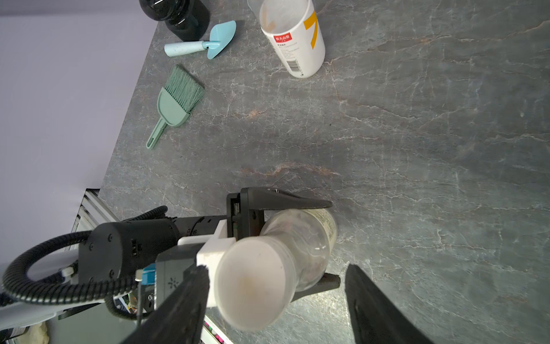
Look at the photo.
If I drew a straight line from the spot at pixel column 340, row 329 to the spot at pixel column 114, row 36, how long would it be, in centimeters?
74.7 centimeters or so.
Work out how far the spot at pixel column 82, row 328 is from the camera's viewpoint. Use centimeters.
Somewhere near 49.8 centimeters.
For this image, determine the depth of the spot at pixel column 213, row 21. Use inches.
I'd say 17.1 inches.
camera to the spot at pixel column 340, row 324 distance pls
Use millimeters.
The spot at pixel column 340, row 324 sits about 262 millimeters away.
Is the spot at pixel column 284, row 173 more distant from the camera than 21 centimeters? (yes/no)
Yes.
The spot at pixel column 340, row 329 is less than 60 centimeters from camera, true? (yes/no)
Yes.
